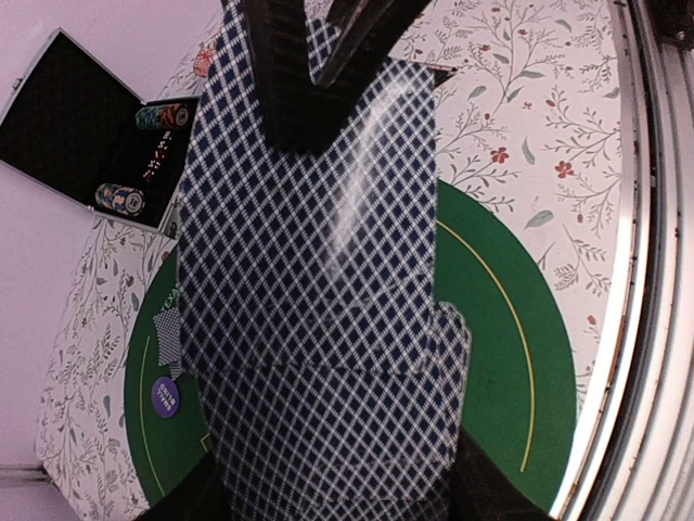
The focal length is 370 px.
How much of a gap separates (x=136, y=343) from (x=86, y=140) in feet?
1.053

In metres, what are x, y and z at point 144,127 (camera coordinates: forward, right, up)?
(0.508, -0.319, 0.204)

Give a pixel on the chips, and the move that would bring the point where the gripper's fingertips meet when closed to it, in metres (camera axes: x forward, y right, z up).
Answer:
(119, 199), offset (0.352, -0.312, 0.130)

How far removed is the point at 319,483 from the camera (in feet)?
0.230

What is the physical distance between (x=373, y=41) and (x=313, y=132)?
0.027m

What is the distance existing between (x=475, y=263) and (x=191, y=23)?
0.680m

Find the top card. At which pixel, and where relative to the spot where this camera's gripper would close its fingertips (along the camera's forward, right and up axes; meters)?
[304,304], offset (-0.021, -0.008, 0.042)

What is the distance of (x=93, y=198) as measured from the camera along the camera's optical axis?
1.594 ft

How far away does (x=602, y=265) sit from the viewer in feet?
0.835

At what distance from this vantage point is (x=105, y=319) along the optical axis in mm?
445

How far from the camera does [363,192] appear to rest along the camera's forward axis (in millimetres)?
80

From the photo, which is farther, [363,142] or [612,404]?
[612,404]

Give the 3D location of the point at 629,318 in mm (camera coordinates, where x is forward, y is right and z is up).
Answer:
(243, 239, -53)

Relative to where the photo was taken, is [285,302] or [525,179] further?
[525,179]

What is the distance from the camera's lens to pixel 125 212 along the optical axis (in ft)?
1.473

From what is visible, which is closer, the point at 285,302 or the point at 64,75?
the point at 285,302

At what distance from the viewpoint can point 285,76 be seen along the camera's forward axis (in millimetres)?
69

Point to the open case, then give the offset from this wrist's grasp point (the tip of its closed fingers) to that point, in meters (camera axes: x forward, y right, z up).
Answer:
(65, 119), offset (0.317, -0.408, 0.250)

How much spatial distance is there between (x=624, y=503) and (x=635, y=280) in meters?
0.185

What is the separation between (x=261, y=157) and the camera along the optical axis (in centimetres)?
7.4
